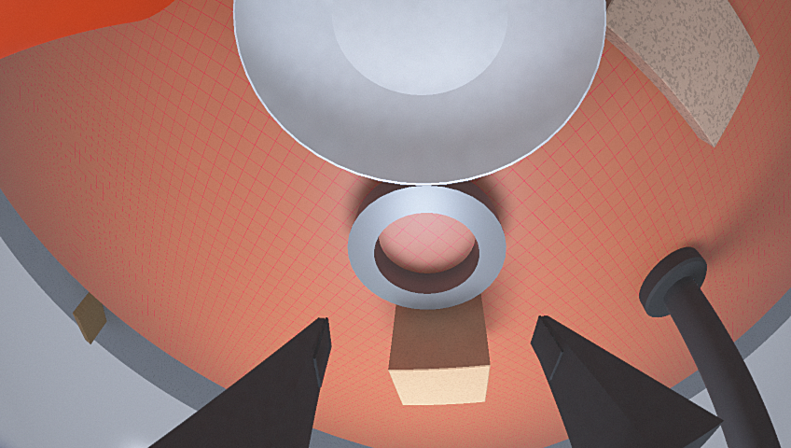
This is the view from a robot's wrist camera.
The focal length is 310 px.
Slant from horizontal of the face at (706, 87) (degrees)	0 deg
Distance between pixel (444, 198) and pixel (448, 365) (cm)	12.4 cm
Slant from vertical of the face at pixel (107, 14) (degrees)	1 deg
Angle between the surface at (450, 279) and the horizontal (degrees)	90 deg
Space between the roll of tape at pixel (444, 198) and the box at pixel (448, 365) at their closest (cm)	0.9 cm
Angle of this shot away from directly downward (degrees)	35 deg
